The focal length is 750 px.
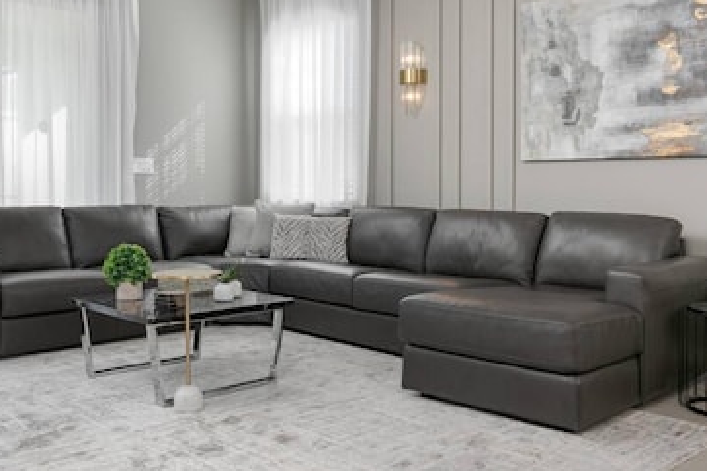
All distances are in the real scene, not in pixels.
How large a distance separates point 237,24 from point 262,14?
330mm

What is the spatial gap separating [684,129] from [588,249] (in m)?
0.88

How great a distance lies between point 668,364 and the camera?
12.3 ft

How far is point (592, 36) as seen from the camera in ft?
15.4

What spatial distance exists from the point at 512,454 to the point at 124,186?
167 inches

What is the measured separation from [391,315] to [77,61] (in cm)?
328

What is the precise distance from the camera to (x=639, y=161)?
4558 mm

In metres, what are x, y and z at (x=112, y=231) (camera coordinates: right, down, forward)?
(-1.80, -0.03, 5.52)

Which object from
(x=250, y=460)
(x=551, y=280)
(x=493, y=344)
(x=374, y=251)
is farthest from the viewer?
(x=374, y=251)

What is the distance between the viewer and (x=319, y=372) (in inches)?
163

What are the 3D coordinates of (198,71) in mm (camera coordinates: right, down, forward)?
(-1434, -1515, 6788)

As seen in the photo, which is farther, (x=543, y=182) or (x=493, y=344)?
(x=543, y=182)

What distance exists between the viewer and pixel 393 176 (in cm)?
599

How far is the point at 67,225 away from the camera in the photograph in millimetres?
5356

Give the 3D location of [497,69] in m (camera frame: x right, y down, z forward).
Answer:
(1.00, -1.17, 5.22)

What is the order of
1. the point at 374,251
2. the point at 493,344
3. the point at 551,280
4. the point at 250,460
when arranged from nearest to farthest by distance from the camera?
the point at 250,460 < the point at 493,344 < the point at 551,280 < the point at 374,251

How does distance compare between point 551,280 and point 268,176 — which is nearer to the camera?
point 551,280

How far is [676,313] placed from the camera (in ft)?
12.4

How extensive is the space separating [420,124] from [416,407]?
278 centimetres

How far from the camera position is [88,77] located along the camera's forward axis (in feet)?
19.2

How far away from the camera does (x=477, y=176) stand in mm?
5406

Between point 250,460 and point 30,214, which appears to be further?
point 30,214

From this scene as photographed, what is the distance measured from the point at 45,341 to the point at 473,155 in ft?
10.2
